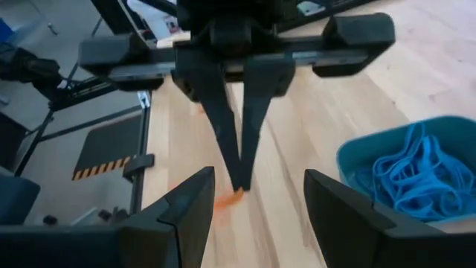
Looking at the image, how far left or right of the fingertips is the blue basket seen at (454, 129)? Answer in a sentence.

The TCP must translate sideways to align with the blue basket seen at (454, 129), by 23.0 cm to the right.

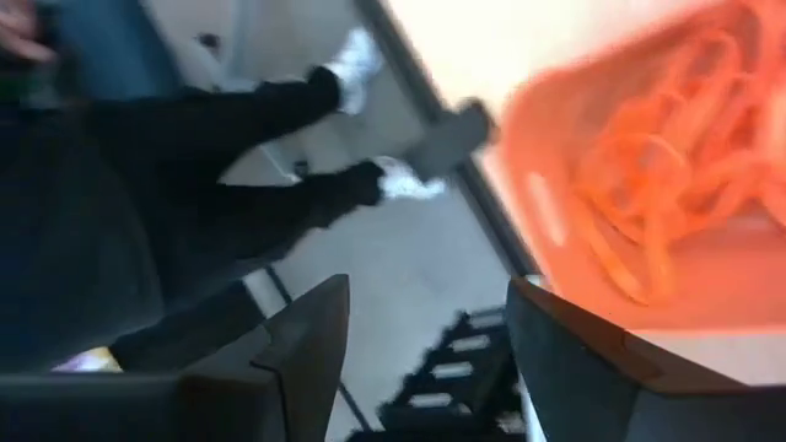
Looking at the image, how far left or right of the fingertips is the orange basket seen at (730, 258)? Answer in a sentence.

The TCP must translate sideways to align with the orange basket seen at (730, 258), by 12.0 cm to the right.

